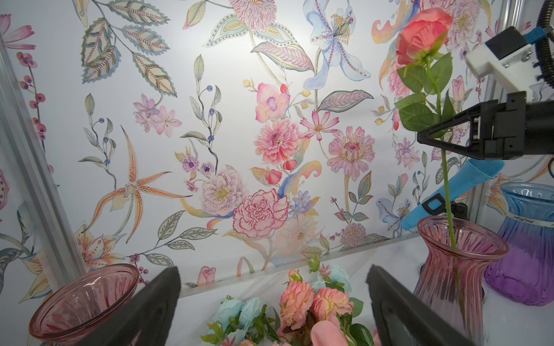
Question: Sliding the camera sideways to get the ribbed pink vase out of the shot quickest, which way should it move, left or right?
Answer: left

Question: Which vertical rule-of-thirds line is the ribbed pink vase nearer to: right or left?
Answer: right

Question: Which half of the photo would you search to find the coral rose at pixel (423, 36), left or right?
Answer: right

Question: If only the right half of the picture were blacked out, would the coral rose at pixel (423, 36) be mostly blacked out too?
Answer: yes

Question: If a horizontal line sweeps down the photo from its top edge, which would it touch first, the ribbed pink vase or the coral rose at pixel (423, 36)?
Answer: the coral rose

